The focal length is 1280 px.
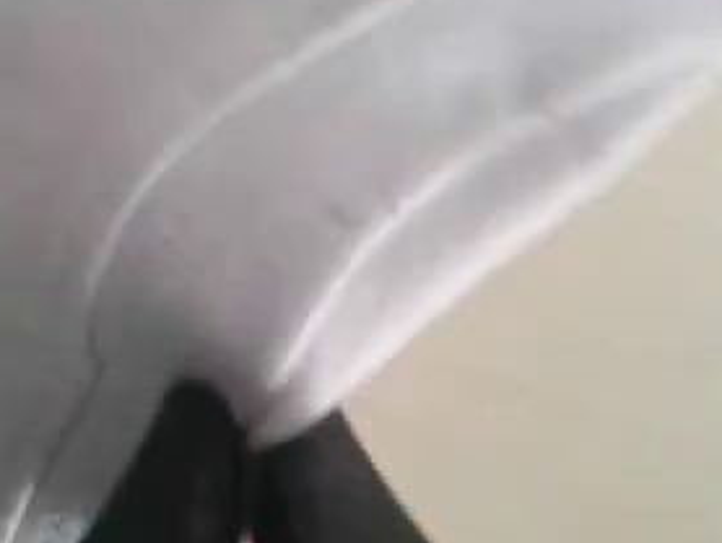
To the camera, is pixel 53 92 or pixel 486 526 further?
pixel 486 526

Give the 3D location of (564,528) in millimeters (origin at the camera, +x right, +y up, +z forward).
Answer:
(30, -38, 203)

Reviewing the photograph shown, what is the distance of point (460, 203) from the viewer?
15.4 centimetres

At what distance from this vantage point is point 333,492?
0.317ft

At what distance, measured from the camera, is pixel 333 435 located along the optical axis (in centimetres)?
10.6

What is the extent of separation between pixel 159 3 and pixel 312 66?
19 millimetres

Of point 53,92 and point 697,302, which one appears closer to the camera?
point 53,92

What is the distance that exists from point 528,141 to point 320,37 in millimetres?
29

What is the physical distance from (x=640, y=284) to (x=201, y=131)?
0.219ft

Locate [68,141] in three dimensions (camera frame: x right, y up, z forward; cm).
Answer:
(-3.2, 1.4, 13.9)

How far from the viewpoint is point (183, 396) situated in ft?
0.369

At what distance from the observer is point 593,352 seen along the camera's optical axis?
0.183 meters

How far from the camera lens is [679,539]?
207 mm

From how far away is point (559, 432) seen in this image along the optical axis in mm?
192

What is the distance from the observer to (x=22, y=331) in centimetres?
14.9

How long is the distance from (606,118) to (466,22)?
2.1cm

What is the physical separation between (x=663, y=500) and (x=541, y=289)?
0.047m

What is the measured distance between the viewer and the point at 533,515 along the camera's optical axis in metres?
0.201

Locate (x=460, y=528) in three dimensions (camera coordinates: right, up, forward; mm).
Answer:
(14, -38, 198)

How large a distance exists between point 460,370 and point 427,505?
2.5 centimetres
